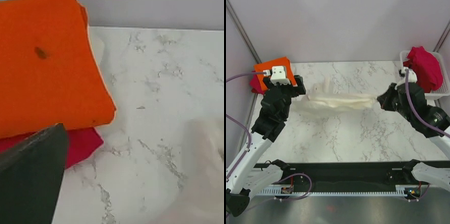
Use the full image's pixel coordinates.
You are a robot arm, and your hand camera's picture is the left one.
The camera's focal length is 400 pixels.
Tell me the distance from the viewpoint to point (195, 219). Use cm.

48.2

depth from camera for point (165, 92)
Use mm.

605

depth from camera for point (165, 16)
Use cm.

67.1

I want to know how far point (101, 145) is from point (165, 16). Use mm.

272

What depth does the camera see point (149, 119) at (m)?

0.578

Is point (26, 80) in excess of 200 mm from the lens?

Yes

